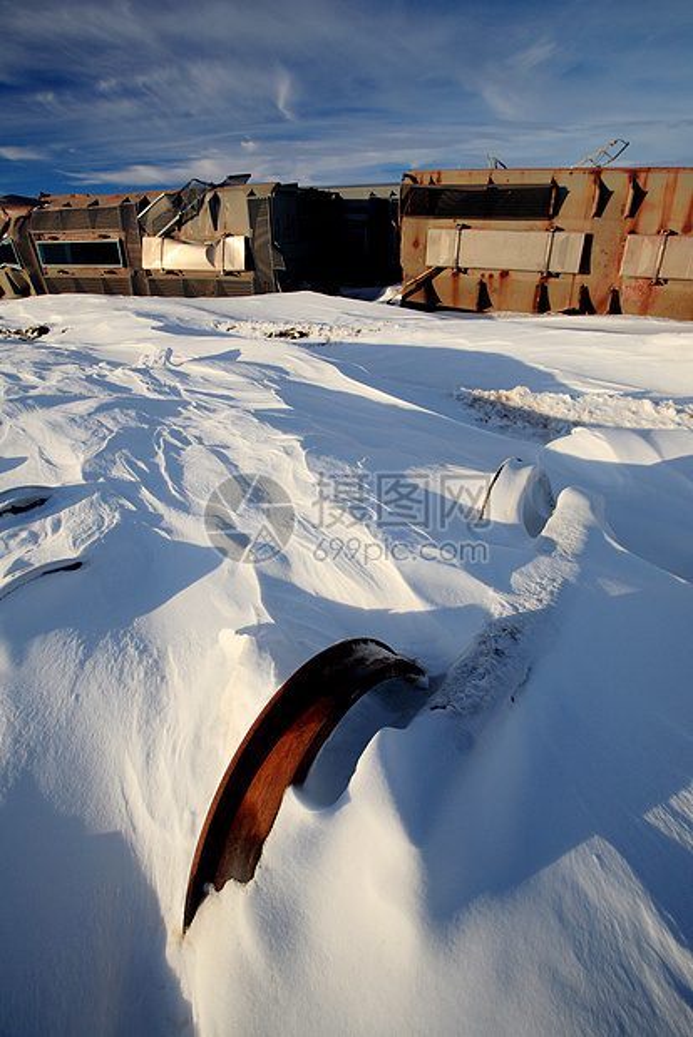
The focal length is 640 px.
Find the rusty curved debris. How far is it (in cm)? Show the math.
Position in the image: (283, 758)
Edge pixels: (183, 925), (370, 638)
Apparent span = √((370 − 183)² + (925 − 638)²) = 343 px
Actual span ≈ 68.0 cm
Depth = focal length × actual span ÷ apparent span = 640 × 68.0 ÷ 343 = 126.9 cm
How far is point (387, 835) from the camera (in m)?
1.155
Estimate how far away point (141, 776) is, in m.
1.547
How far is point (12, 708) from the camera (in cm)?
162.9
